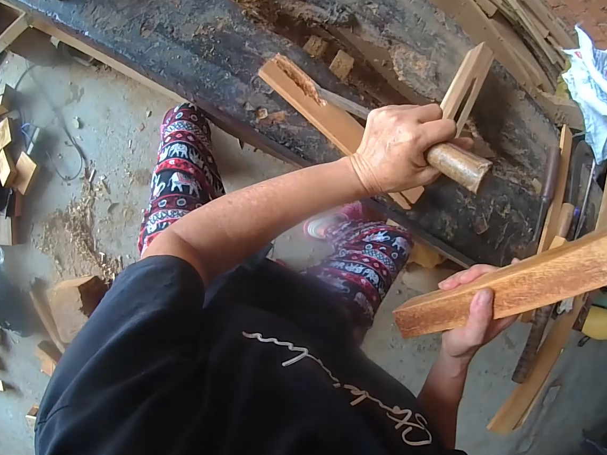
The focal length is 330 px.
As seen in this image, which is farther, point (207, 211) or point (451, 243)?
point (451, 243)

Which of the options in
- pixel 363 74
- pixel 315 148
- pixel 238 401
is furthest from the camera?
pixel 363 74

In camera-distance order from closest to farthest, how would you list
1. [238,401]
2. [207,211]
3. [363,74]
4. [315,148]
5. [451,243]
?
1. [238,401]
2. [207,211]
3. [315,148]
4. [451,243]
5. [363,74]

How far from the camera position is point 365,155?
0.322m

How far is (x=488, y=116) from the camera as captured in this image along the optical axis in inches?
20.38

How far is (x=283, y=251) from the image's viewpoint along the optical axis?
116.0 cm

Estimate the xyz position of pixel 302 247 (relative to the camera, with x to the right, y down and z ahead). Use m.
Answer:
(-0.003, 0.071, 1.164)

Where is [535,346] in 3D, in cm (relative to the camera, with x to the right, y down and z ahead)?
(48.7, 26.9, 54.2)

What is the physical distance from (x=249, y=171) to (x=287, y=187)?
2.655 feet

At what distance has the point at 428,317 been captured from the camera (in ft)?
1.132

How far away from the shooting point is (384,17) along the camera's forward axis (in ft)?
1.485

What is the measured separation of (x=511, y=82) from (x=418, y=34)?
0.241 metres

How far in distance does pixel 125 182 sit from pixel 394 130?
3.314 ft

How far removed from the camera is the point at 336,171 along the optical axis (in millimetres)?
325

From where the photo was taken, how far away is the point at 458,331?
0.987 feet

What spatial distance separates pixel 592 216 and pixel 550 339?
363 mm

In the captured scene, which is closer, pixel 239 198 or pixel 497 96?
pixel 239 198

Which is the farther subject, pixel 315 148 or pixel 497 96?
pixel 497 96

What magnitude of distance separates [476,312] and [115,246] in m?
1.116

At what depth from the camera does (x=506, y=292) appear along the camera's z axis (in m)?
0.257

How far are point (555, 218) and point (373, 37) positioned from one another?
53.9cm

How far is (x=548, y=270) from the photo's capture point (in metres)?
0.218

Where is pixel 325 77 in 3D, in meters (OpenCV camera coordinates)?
(0.026, -0.216, 0.439)
